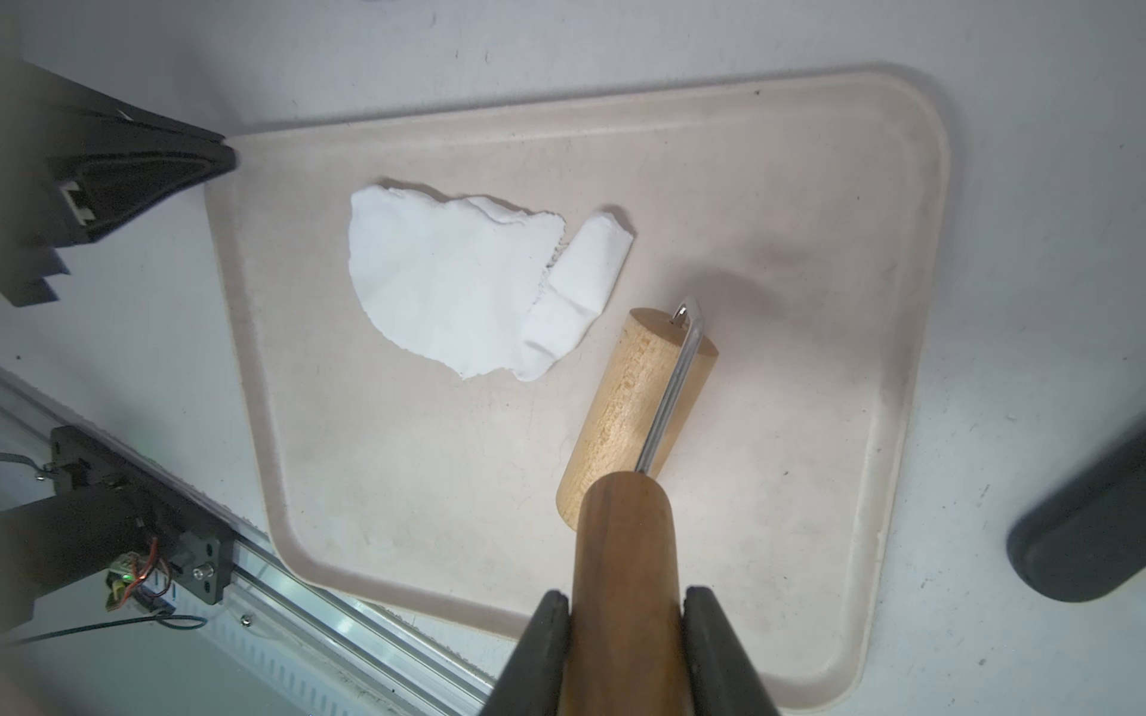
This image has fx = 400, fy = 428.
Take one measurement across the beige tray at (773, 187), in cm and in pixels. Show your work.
True size ~ 39.9 cm
Opposite edges: (225, 285), (910, 404)
Size in the image = sqrt((910 - 225)**2 + (404 - 285)**2) = 695 px
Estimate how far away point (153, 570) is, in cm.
33.6
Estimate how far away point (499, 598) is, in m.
0.255
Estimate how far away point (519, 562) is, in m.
0.246
